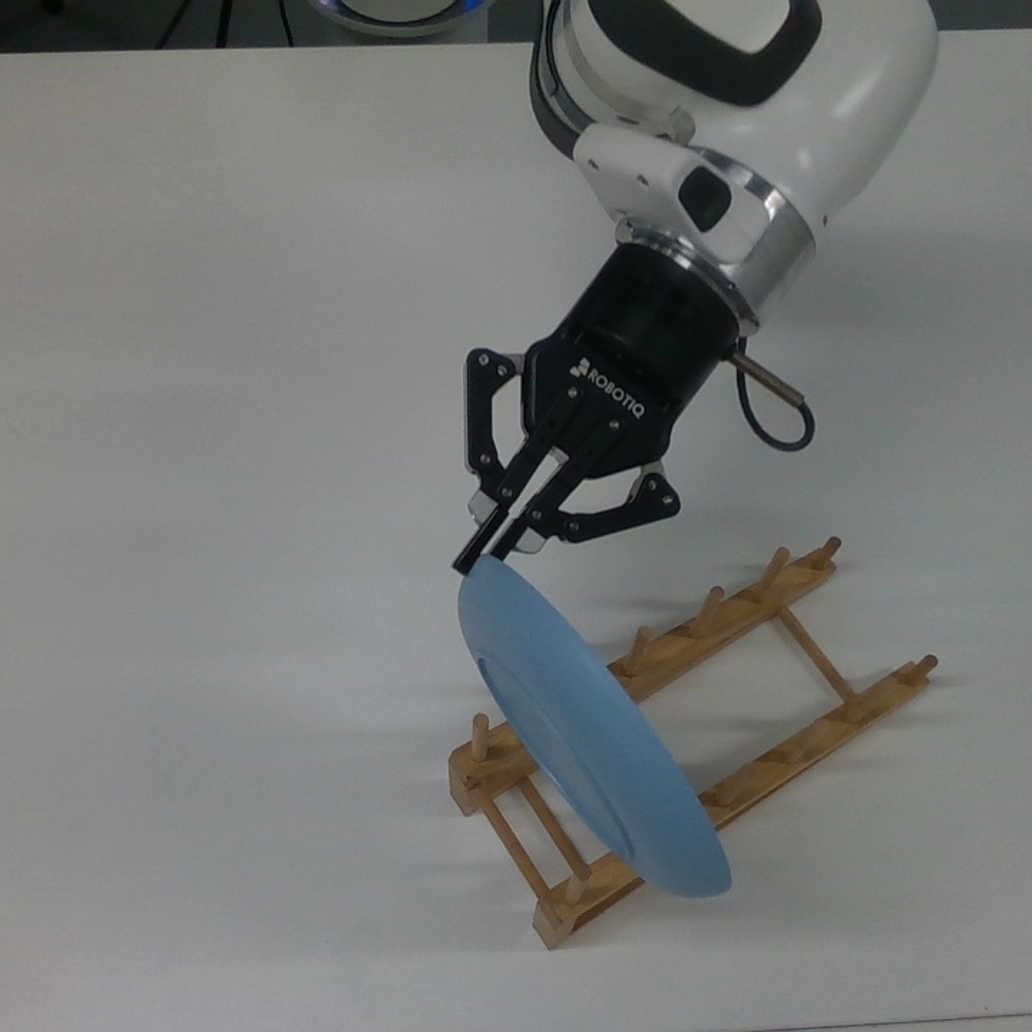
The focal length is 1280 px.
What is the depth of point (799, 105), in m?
0.602
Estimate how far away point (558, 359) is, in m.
0.615
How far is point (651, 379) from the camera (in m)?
0.603
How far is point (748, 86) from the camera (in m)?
0.593
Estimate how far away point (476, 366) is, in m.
0.610
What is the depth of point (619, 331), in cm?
59.4
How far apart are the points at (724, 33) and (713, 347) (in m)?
0.142
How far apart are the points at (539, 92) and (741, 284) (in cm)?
19.2
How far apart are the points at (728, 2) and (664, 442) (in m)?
0.204
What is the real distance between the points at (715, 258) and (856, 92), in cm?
10.6
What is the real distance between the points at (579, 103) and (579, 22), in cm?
5.9
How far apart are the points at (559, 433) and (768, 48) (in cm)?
20.2
